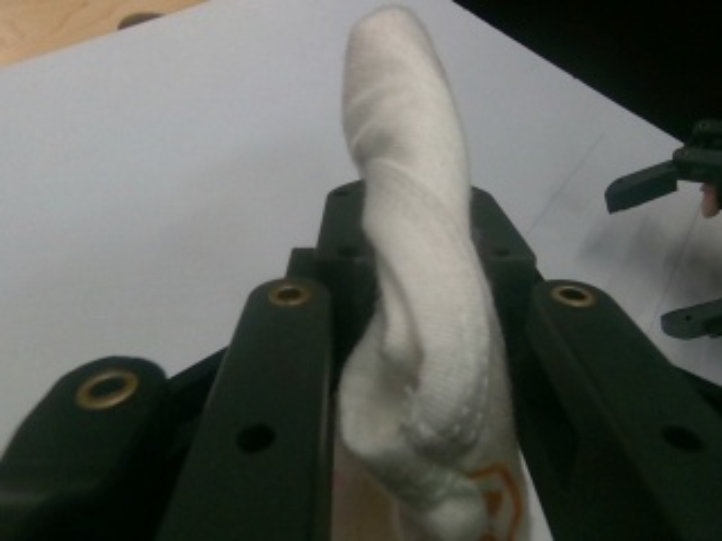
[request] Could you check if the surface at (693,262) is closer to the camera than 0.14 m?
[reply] Nope.
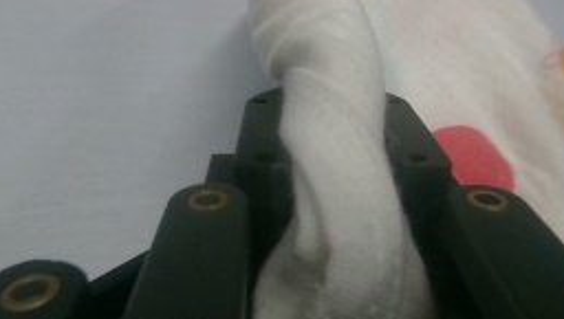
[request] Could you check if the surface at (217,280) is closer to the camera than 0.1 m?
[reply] Yep.
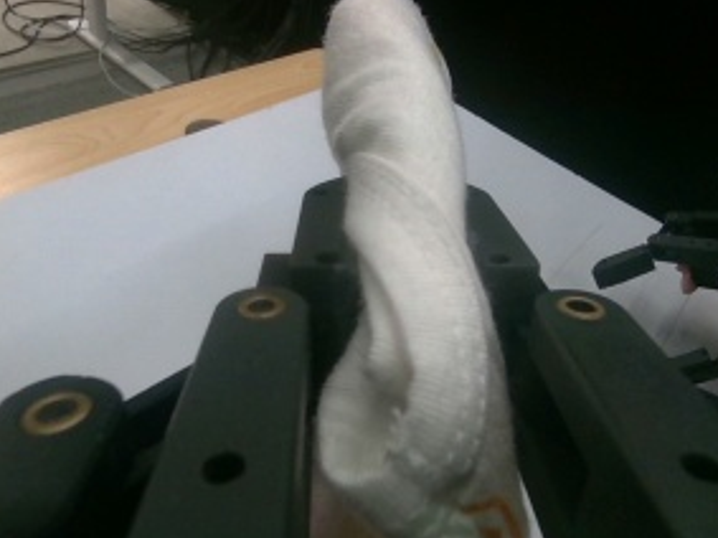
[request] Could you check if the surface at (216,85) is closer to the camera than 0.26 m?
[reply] Nope.
